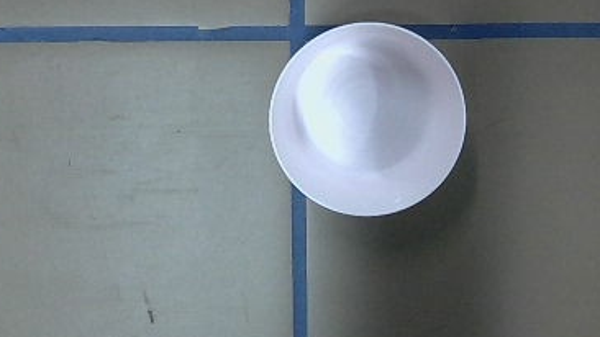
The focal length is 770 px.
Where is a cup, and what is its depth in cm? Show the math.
Pixel: (366, 103)
Edge pixels: (269, 119), (464, 119)
Size in the image = 464 - 269 = 195 px
True size ≈ 11.9 cm
Distance from the camera = focal length · true size / size in the image = 770 · 11.9 / 195 = 47.0 cm
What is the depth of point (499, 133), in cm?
51.4
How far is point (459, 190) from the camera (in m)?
0.52
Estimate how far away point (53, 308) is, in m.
0.53
